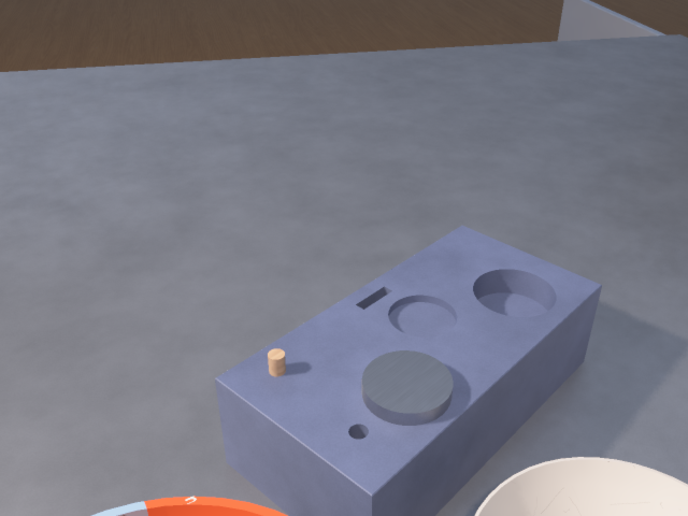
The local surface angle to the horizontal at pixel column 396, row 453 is 0 degrees.
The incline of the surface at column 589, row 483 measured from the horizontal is 56 degrees.
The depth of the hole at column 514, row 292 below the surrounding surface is 2 cm.
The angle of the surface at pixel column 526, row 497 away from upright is 34 degrees.
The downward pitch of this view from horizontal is 33 degrees.
